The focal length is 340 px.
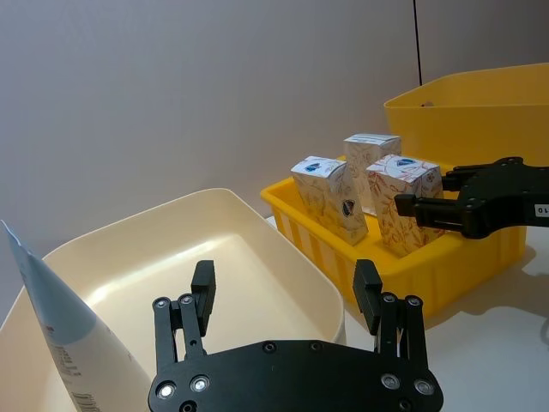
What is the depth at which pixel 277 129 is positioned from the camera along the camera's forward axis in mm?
492

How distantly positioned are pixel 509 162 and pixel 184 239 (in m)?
0.39

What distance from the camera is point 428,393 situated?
0.352 feet

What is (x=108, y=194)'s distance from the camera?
43.0 centimetres

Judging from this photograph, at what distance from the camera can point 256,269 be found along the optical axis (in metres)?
0.40

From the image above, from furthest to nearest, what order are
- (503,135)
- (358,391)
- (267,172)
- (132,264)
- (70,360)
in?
(267,172), (132,264), (503,135), (70,360), (358,391)

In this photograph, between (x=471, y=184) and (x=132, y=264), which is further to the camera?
(x=132, y=264)

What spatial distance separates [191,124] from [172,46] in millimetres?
95

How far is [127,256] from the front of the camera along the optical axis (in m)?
0.45

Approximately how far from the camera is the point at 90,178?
0.42 m

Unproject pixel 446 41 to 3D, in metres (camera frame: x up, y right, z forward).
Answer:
(0.281, 0.292, 0.565)

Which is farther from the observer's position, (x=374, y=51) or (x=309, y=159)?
(x=374, y=51)

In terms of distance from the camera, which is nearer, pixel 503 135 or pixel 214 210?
pixel 503 135

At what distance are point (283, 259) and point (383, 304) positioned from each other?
0.17 metres

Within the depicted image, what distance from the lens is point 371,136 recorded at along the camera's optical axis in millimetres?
412

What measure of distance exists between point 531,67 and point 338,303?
503 mm

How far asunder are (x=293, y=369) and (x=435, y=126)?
405 millimetres

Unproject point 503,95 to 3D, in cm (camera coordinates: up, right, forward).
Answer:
(17.5, 36.1, 52.4)

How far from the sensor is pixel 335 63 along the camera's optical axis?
0.50 m

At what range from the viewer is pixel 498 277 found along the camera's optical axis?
0.30 metres

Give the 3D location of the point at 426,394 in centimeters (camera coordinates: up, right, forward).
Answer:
(-6.0, 4.9, 10.7)

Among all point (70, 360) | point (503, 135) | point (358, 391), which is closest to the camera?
point (358, 391)

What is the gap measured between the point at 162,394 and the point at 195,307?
1.82 inches
